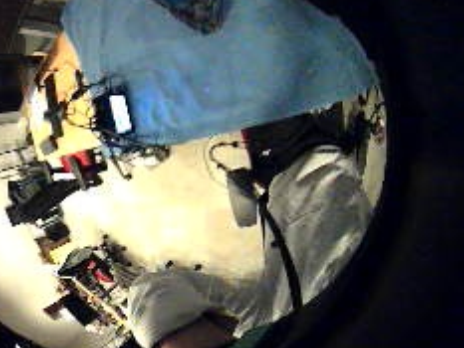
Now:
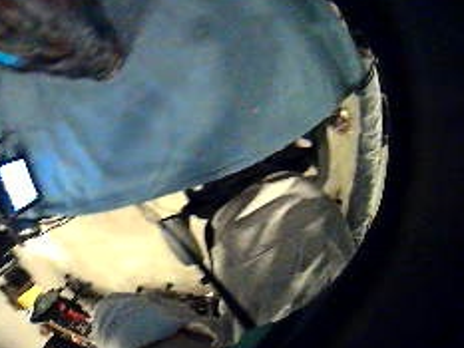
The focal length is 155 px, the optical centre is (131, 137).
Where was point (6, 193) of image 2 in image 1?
[112, 119]
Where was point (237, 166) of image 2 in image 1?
[300, 110]
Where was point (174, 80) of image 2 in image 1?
[257, 42]
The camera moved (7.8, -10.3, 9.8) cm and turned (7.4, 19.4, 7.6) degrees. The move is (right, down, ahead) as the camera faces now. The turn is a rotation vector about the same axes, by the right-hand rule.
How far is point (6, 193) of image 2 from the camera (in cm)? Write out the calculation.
In image 1: (112, 119)
Lens distortion: too large to triangulate
Depth ≈ 25.1 cm
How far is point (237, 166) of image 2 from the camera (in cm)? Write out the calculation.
In image 1: (300, 110)
Lens distortion: too large to triangulate
Depth ≈ 20.7 cm
